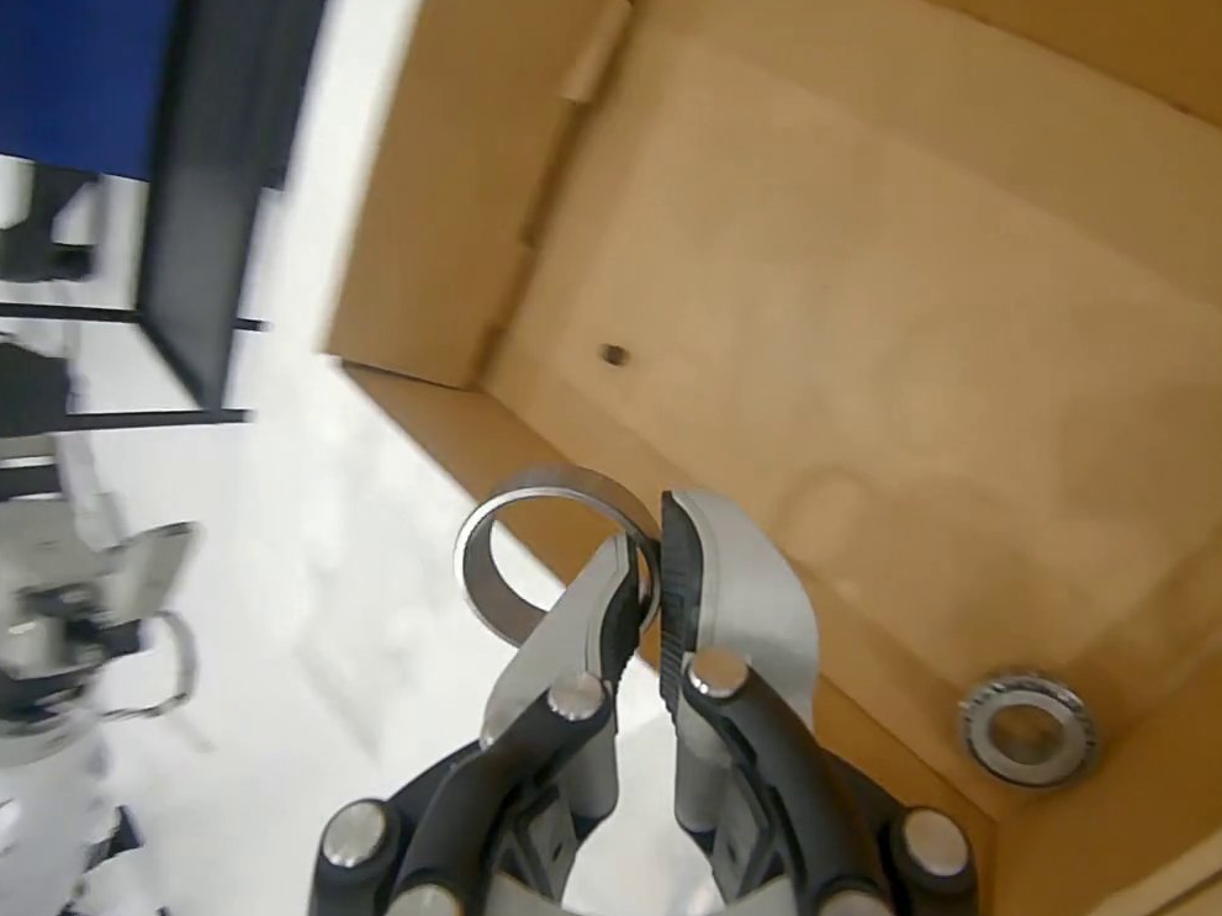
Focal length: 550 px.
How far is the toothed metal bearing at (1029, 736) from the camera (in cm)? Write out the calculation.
Actual size ~ 3.7 cm
Opposite edges: (1029, 674), (1029, 788)
Size in pixels = 788 - 674 = 114 px
Depth = focal length * actual size / size in pixels = 550 * 3.7 / 114 = 17.9 cm
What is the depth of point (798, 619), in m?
0.097
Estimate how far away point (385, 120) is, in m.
0.195
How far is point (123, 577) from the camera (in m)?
0.219
